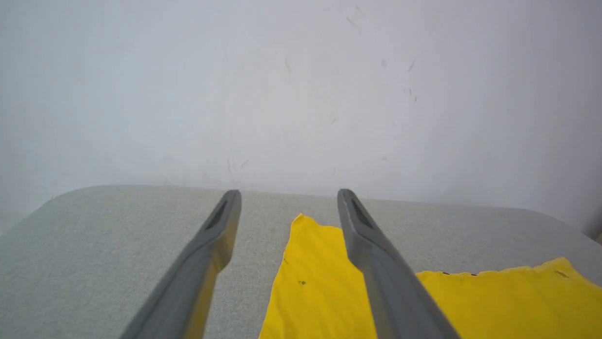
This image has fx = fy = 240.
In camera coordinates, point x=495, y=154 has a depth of 25.4 inches.
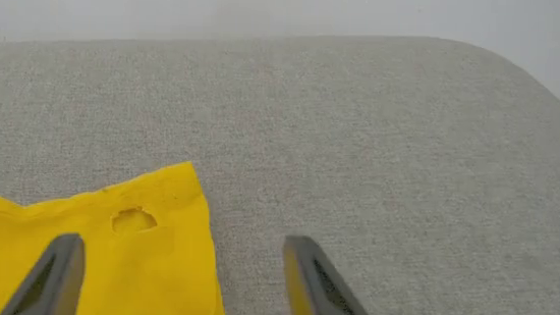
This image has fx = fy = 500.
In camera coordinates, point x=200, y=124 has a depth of 11.3 inches.
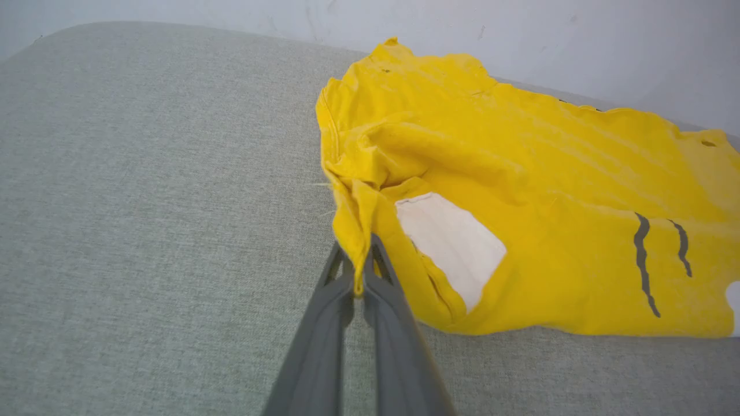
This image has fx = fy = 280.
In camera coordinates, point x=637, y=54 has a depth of 17.4 inches.
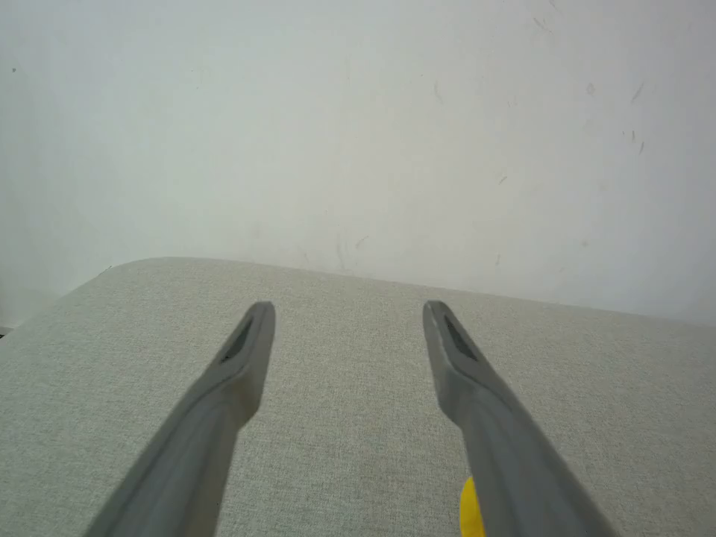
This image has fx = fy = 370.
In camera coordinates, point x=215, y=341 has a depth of 12.8 inches.
